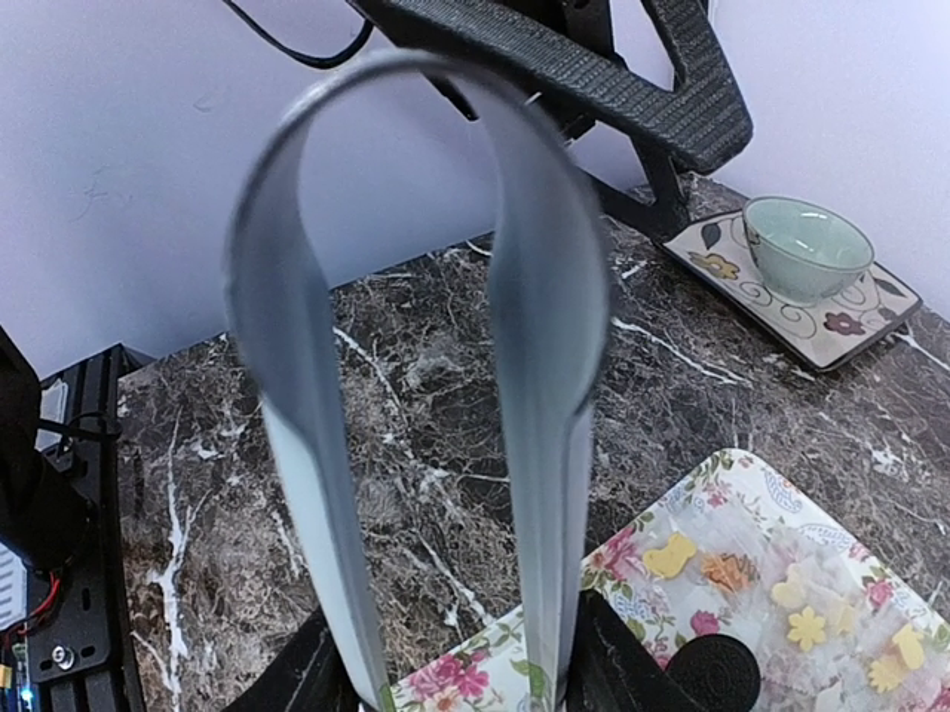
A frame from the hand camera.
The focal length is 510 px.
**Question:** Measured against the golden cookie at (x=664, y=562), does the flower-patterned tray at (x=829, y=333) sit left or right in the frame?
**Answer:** right

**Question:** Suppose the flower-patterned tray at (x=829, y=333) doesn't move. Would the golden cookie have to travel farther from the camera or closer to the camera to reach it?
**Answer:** farther

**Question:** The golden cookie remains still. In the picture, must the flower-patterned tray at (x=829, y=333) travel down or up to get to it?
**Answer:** down

